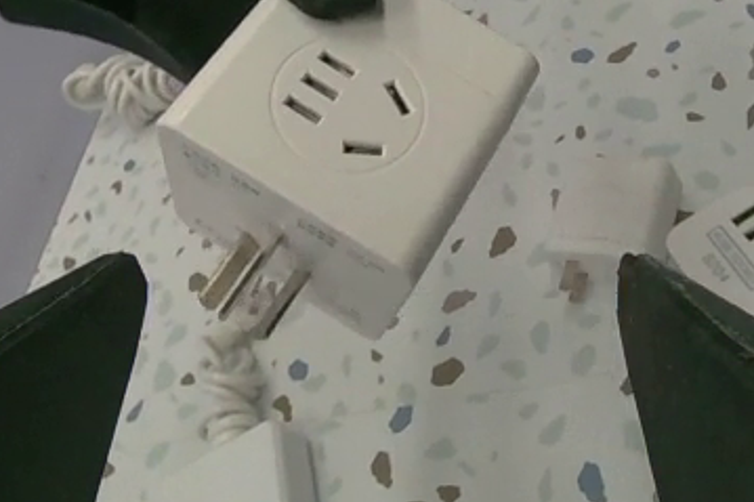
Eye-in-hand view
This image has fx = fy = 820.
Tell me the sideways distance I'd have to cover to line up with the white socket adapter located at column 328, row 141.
1.0 cm to the left, roughly.
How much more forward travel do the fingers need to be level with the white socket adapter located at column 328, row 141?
It's 2.5 cm.
